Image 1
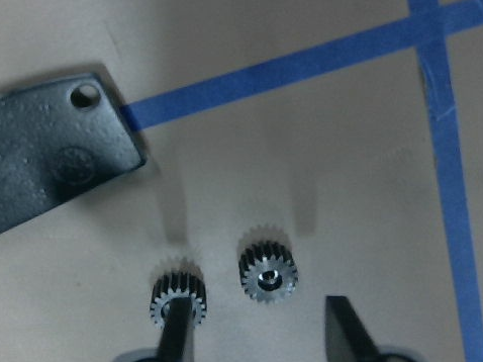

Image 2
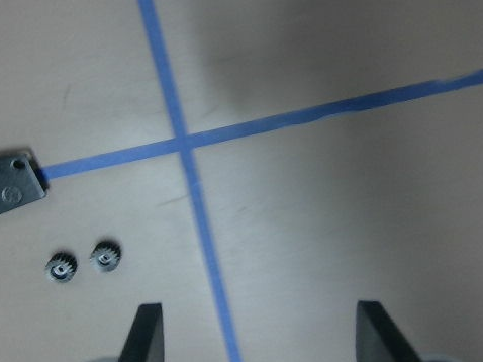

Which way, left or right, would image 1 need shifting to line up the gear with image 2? left
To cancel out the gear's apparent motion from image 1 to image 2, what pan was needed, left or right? left
